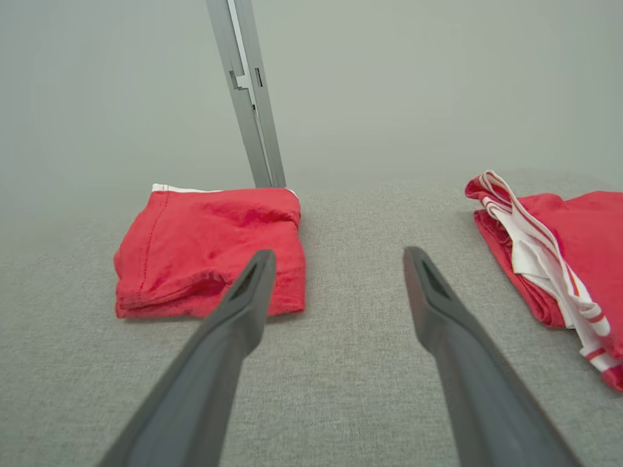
[request] Estimate the camera's range to pixel (232, 53). No need to be exact. Tell me briefly.
[reply] 0.64 meters.
[request] Which one is farther, camera-wise: pixel (374, 342) or pixel (468, 202)? Tell me briefly.
[reply] The more distant is pixel (468, 202).
[request] Out of pixel (611, 270) and pixel (215, 17), which one is the farther away? Tell me briefly.
[reply] Pixel (215, 17) is the farther one.
[request] Is distance camera to pixel (100, 85) smaller than 0.5 meters?
[reply] no
[request] Estimate the distance that separates pixel (374, 342) and pixel (232, 53). No need to be exact. Tell me briefly.
[reply] 0.64 meters
